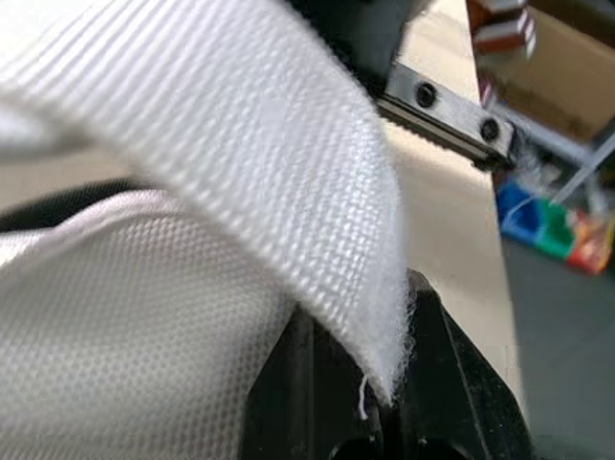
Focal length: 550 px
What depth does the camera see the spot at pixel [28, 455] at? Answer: 8.3 cm
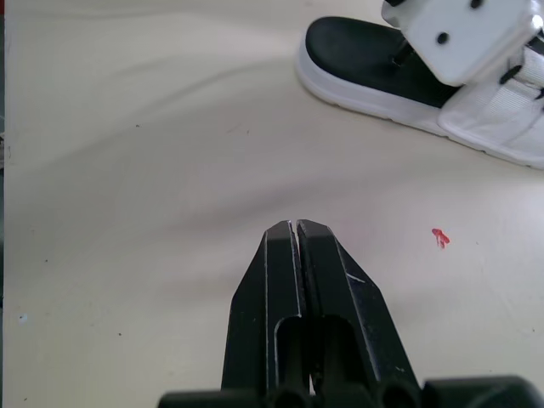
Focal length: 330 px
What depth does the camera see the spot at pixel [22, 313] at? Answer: 14.1 cm
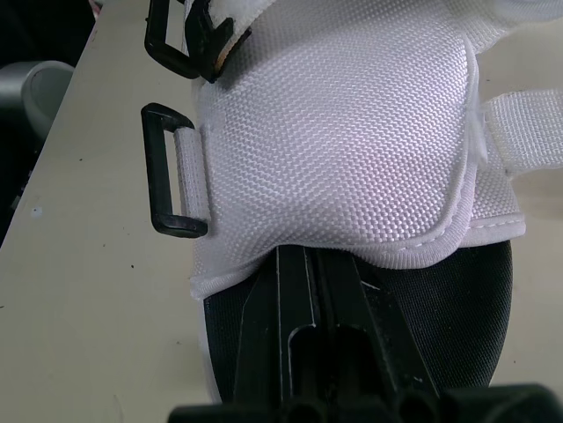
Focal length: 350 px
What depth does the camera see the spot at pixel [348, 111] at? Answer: 8.8 cm
